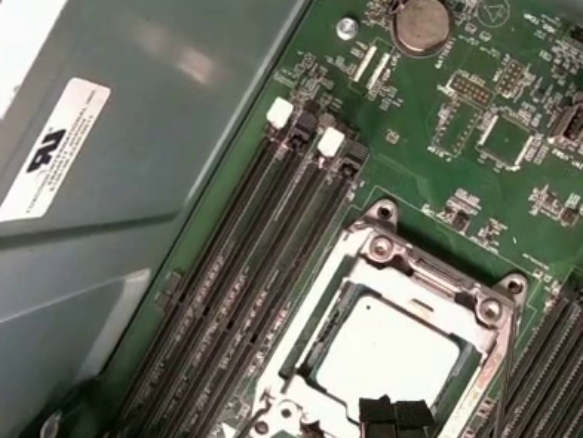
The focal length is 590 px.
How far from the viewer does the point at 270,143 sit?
0.712 ft

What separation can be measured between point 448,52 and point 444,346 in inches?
4.25

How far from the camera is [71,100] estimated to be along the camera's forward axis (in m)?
0.112

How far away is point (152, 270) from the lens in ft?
0.752

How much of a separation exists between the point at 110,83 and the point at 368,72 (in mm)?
117

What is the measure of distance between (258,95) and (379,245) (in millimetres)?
72

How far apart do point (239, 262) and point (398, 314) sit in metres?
0.061

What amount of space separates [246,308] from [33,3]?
6.33 inches

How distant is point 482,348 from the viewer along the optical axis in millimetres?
208

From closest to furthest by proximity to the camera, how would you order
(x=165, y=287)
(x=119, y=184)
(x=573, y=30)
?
1. (x=119, y=184)
2. (x=573, y=30)
3. (x=165, y=287)

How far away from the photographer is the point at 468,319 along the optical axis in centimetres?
20.8

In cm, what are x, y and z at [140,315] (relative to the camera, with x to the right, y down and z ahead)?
(-5.7, 3.6, 23.1)

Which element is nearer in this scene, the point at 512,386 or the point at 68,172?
the point at 68,172

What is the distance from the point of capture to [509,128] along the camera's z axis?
0.209m

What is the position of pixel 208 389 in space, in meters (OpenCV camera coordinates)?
(-0.031, 0.065, 0.230)

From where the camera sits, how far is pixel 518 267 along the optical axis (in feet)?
0.695

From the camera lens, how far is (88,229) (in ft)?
0.505

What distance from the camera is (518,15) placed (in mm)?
206

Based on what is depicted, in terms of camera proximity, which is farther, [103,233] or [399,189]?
[399,189]

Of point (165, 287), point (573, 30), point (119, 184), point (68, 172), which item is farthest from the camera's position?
point (165, 287)

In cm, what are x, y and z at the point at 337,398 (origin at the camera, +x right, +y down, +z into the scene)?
(1.7, 6.6, 21.7)

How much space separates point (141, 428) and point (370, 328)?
0.316 feet

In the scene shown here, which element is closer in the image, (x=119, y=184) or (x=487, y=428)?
(x=119, y=184)
